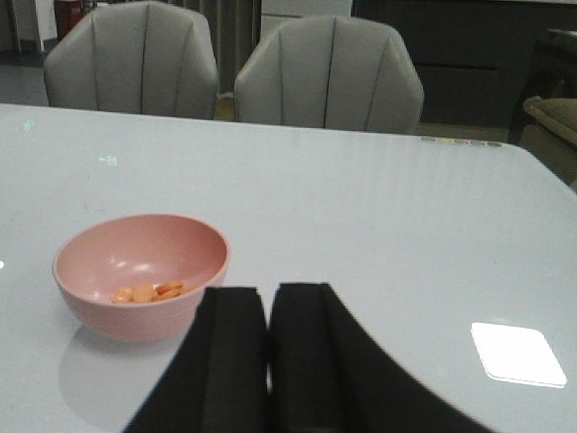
need width of the bowl located at (154, 249)
Measure in centimeters. Return JSON.

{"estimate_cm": 12.0}

From where this photo was taken, how far away is the bowl located at (154, 249) (centimeters)? Return JSON.

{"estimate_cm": 44.5}

